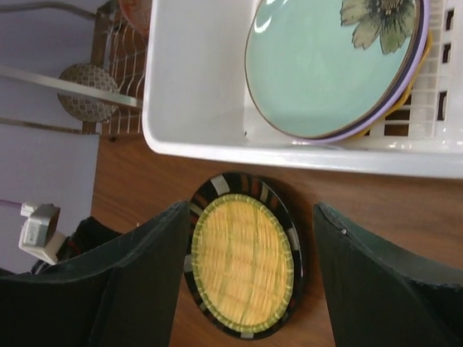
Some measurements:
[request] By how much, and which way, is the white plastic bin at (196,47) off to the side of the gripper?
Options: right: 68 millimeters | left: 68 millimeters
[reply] left: 68 millimeters
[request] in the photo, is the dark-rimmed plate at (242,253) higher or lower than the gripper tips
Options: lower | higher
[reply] lower
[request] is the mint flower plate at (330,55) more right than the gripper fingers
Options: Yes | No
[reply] Yes
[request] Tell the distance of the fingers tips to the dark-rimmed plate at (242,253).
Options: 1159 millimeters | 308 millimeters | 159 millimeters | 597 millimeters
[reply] 308 millimeters
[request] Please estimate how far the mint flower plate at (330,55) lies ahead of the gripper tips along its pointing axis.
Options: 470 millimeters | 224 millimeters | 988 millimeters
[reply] 224 millimeters
